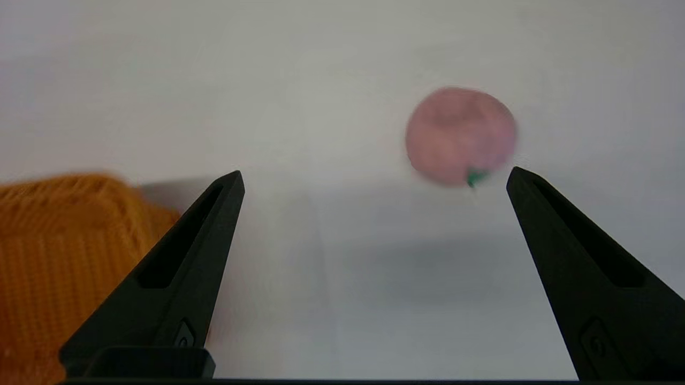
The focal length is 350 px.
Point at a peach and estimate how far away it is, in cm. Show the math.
Location: (461, 137)
Edge pixels: (444, 185), (476, 90)
Span in the image = √((476 - 444)² + (185 - 90)²) = 100 px
True span ≈ 6.4 cm
Distance = focal length × true span / span in the image = 350 × 6.4 / 100 = 22.4 cm
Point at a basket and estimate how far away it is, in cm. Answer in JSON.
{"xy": [64, 241], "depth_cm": 31.2}
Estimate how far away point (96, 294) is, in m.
0.313
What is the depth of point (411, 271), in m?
0.266
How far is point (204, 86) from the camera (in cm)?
28.2
